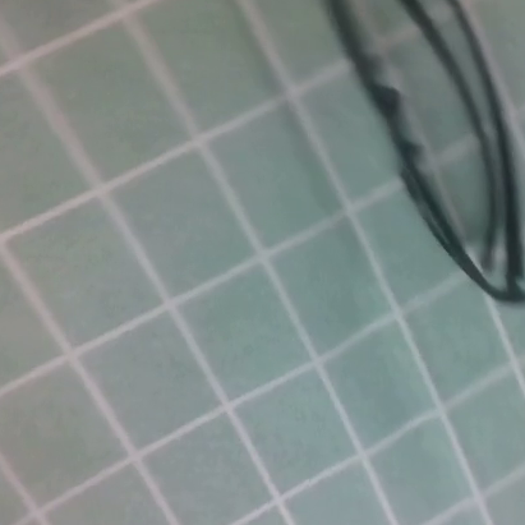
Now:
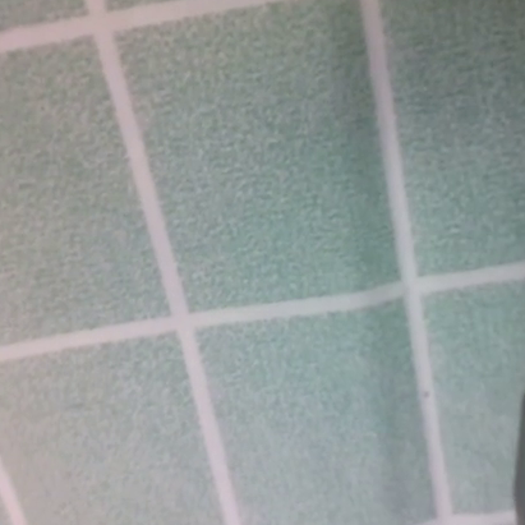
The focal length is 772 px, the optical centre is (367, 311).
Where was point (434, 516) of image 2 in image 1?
[345, 210]
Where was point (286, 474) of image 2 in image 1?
[273, 207]
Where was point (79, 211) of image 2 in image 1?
[150, 96]
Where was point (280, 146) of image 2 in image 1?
[230, 44]
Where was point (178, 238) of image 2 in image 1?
[196, 98]
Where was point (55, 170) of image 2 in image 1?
[136, 79]
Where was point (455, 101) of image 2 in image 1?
[296, 8]
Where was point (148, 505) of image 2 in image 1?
[213, 242]
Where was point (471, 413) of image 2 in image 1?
[346, 152]
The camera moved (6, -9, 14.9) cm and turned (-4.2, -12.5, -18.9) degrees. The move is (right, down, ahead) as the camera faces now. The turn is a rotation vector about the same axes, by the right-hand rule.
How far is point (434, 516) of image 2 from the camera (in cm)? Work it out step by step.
Same point in image 1: (345, 210)
Lens distortion: small
With the camera's turn undone = (345, 210) rotated by (4.2, 12.5, 18.9) degrees = (558, 176)
Disparity in y = 176 - 516 = -340 px
Pixels from centre = 176 - 311 = -135 px
Depth = (focal length · move down - pixels from centre · move ahead) / disparity = (772 · (-9) - (-135) · 14.9) / (-340) = (-6948 - (-2011.5)) / (-340) = -4936.5 / (-340) = 14.5 cm
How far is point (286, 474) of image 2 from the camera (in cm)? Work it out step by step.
Same point in image 1: (273, 207)
Lens distortion: small
With the camera's turn undone = (273, 207) rotated by (4.2, 12.5, 18.9) degrees = (488, 152)
Disparity in y = 152 - 474 = -322 px
Pixels from centre = 152 - 311 = -159 px
Depth = (focal length · move down - pixels from centre · move ahead) / disparity = (772 · (-9) - (-159) · 14.9) / (-322) = (-6948 - (-2369.1)) / (-322) = -4578.9 / (-322) = 14.2 cm
